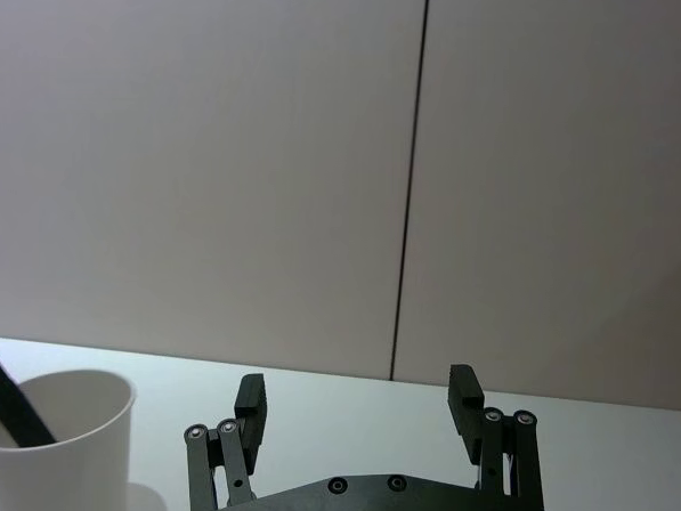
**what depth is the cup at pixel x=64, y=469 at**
25.5cm.

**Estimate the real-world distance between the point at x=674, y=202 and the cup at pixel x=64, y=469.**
55.9cm.

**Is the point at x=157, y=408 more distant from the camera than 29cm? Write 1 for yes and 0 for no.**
1

